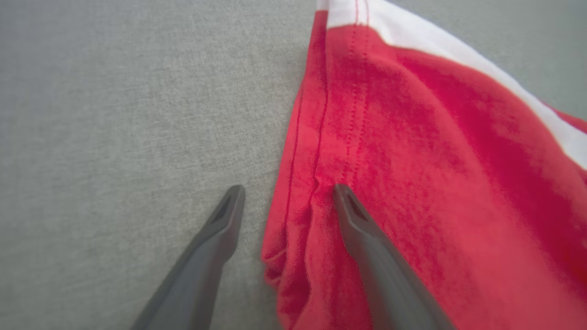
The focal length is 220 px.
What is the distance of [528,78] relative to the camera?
0.181 m

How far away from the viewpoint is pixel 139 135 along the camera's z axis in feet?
0.289

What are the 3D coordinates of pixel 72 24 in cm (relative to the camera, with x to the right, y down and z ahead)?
(-10.2, -7.0, 9.6)

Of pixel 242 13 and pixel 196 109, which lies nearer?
pixel 196 109

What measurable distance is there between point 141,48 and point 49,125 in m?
0.050

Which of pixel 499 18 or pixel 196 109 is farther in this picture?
pixel 499 18

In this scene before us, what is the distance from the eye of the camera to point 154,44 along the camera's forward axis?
4.02 inches

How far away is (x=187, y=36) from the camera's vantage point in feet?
0.350

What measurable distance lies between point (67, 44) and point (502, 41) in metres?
0.314

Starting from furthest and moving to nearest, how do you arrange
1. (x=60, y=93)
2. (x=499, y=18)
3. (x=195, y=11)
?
1. (x=499, y=18)
2. (x=195, y=11)
3. (x=60, y=93)

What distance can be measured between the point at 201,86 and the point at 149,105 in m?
0.023

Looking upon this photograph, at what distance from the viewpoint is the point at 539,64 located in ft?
0.655

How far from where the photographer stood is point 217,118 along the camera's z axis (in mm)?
96

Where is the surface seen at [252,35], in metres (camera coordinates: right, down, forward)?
(-0.021, -0.074, 0.116)

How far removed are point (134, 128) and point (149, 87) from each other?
2.1cm

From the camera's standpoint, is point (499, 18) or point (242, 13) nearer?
point (242, 13)

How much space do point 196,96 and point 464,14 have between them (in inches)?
9.36

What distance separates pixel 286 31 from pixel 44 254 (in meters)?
0.143

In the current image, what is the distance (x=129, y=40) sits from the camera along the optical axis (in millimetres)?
100

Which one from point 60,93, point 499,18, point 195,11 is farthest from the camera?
point 499,18

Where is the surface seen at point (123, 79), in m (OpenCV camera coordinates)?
(-0.074, -0.042, 0.095)

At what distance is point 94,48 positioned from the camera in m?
0.097

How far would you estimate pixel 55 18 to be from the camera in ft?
0.309
